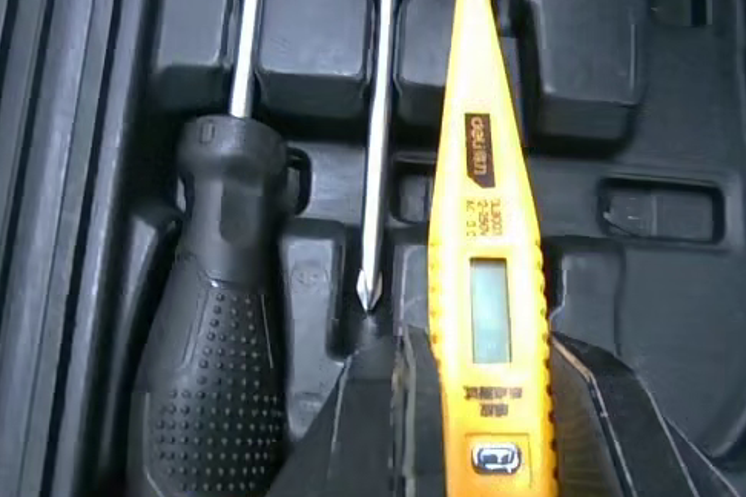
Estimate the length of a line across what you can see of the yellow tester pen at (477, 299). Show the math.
True size: about 1.8 cm
Opposite edges: (429, 303), (544, 295)
Size in pixels = sqrt((544 - 429)^2 + (303 - 295)^2) = 115 px
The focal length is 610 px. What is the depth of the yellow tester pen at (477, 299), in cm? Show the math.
Depth = focal length * true size / size in pixels = 610 * 1.8 / 115 = 9.5 cm
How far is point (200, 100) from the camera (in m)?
0.121
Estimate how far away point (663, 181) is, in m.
0.130
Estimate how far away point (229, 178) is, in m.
0.112
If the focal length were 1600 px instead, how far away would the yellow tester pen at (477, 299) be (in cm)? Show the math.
Depth = focal length * true size / size in pixels = 1600 * 1.8 / 115 = 25.0 cm
